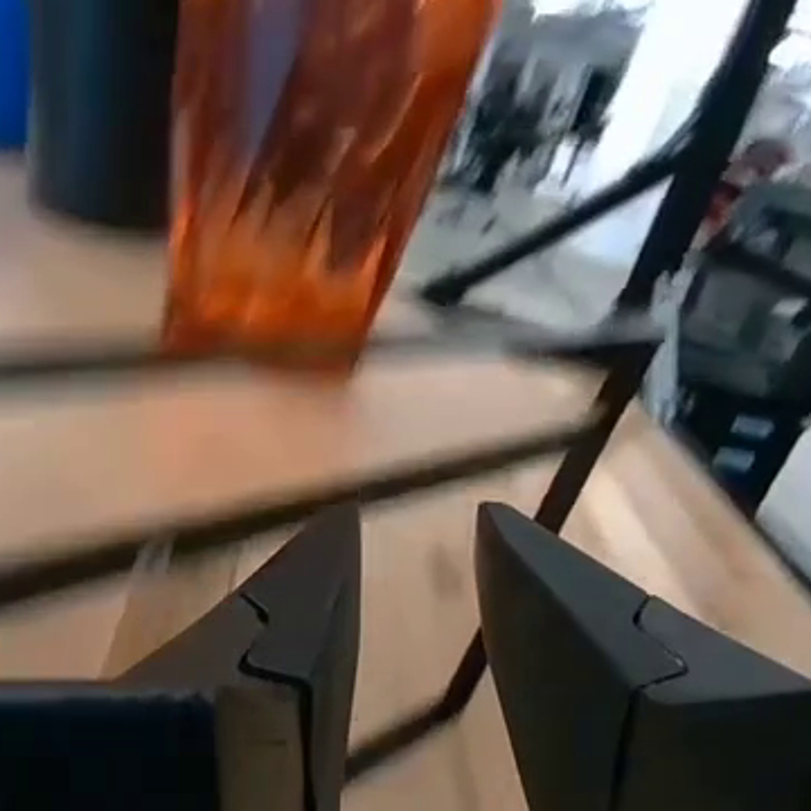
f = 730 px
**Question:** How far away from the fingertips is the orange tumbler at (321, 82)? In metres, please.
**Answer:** 0.109

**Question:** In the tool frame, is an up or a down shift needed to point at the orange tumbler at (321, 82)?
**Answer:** up

